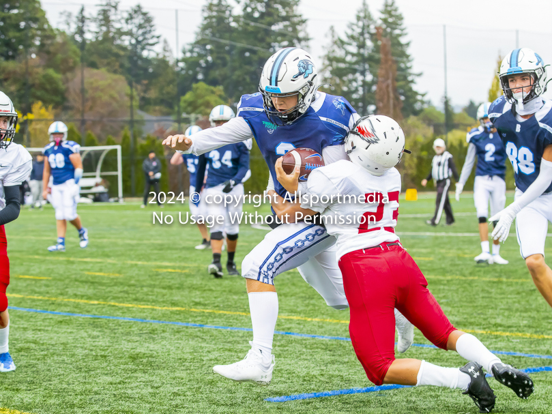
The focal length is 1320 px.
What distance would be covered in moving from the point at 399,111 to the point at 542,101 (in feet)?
209

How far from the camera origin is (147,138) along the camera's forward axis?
192 ft

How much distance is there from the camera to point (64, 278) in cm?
1558

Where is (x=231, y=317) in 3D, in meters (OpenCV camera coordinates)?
(-0.38, 0.94, 11.19)

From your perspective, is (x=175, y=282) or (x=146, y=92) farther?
(x=146, y=92)

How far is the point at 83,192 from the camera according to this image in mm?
52502

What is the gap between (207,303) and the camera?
12.5 metres

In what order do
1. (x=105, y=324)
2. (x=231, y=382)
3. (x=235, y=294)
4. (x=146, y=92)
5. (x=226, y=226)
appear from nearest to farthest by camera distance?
1. (x=231, y=382)
2. (x=105, y=324)
3. (x=235, y=294)
4. (x=226, y=226)
5. (x=146, y=92)

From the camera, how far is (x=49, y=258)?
19.4m

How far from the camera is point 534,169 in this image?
8.84 m

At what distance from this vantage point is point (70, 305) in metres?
12.3

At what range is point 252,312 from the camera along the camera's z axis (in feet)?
22.7

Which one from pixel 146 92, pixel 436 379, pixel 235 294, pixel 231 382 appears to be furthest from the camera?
pixel 146 92

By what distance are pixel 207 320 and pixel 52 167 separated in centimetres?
1028

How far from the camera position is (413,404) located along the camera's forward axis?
6698 millimetres

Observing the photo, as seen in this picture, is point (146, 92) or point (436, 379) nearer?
point (436, 379)

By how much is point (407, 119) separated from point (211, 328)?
65.1 metres

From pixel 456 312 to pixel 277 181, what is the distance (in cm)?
440

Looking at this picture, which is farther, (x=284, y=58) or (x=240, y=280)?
(x=240, y=280)

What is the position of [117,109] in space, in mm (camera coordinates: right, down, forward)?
(-7139, -4400, 59348)

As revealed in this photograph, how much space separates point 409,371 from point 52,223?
27.2 m

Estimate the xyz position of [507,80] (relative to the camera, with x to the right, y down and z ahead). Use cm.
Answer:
(152, -83, 862)

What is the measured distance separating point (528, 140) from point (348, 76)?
6356cm
